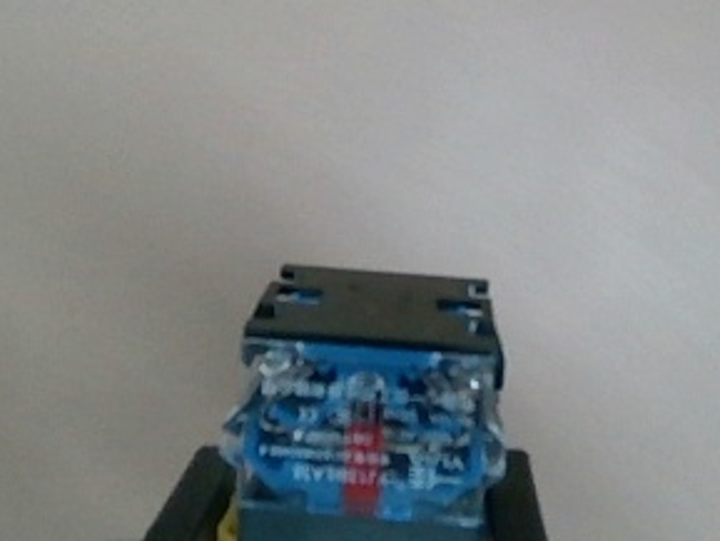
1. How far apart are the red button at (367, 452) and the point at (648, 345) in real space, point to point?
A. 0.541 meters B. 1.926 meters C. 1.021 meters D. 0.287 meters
D. 0.287 meters
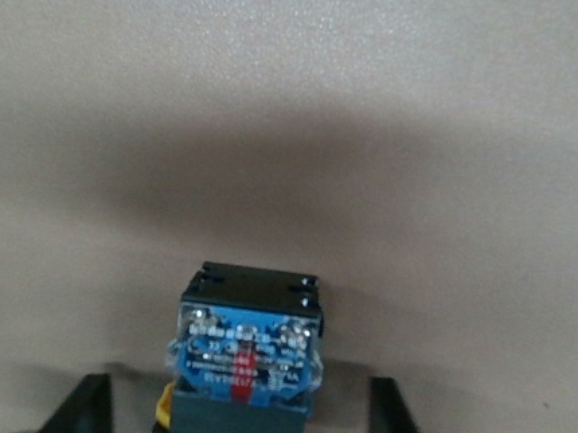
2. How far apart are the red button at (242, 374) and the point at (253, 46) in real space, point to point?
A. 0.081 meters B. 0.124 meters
A. 0.081 meters
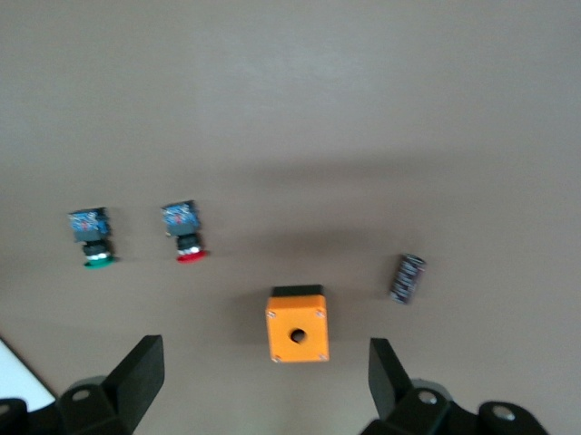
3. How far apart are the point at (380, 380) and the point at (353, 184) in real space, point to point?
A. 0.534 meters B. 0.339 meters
B. 0.339 meters
